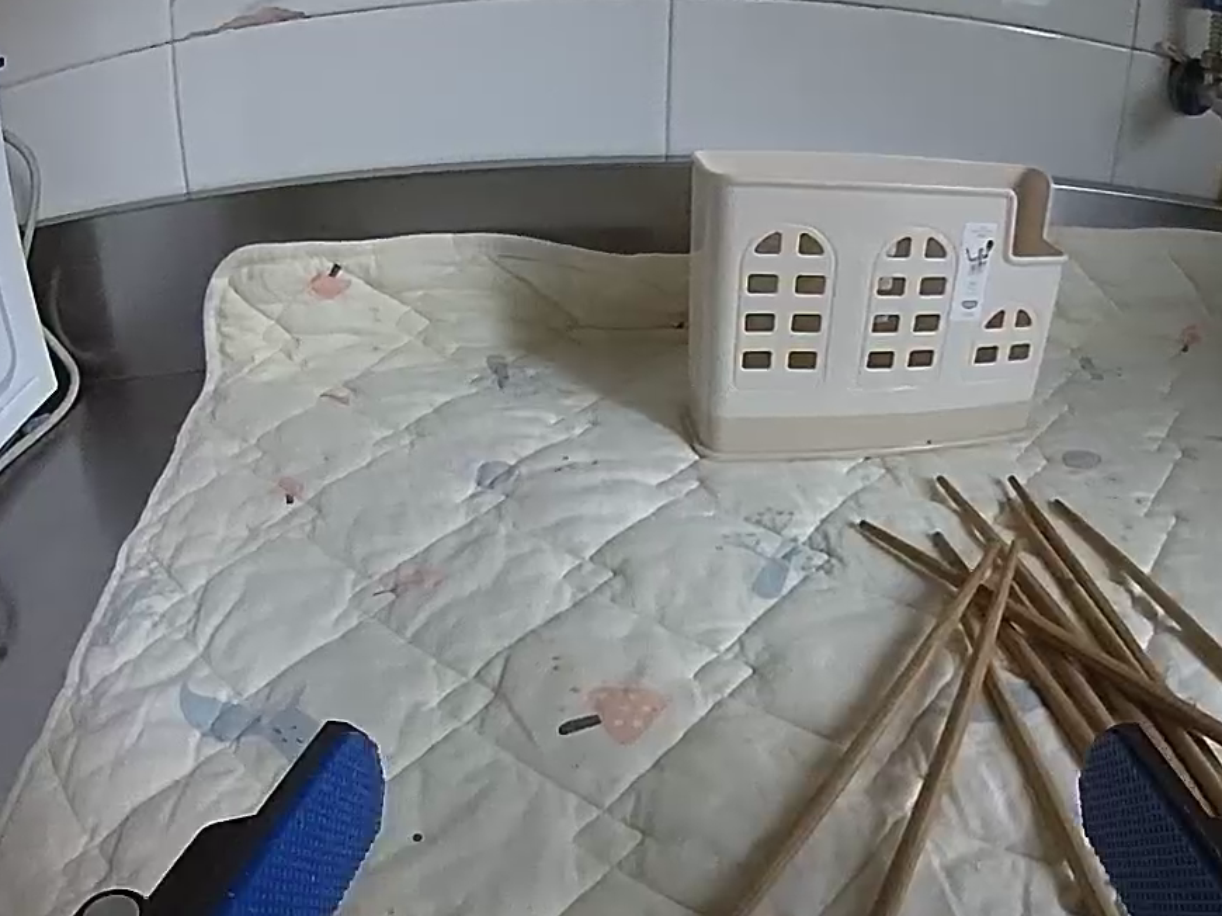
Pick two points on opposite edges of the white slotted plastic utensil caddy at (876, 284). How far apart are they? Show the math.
True span ≈ 15.5 cm
Edge pixels: (876, 158), (876, 451)
Apparent span = 451 − 158 = 293 px
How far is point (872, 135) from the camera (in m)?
0.539
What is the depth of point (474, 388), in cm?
47.8
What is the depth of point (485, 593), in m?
0.335
